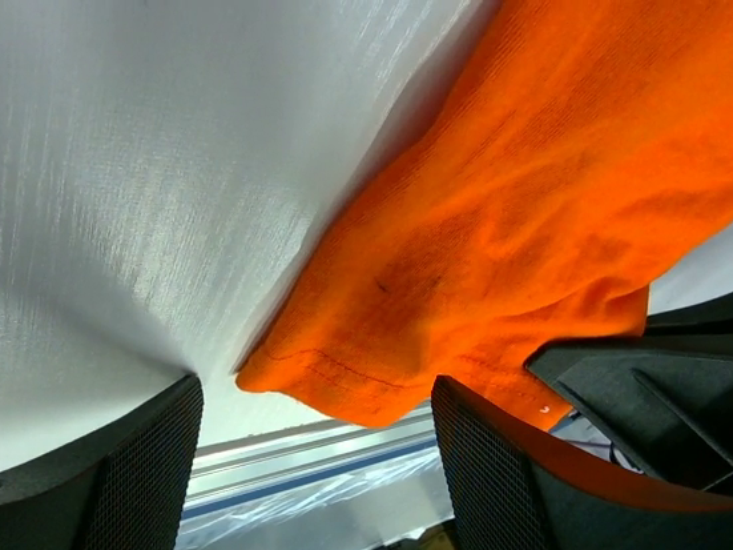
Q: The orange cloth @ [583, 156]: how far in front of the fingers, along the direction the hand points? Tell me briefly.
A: 2 cm in the pointing direction.
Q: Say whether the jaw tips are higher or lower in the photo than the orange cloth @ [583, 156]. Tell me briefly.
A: In the photo, the jaw tips appear lower than the orange cloth @ [583, 156].
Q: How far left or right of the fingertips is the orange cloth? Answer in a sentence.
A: My estimate is 6 cm to the right.
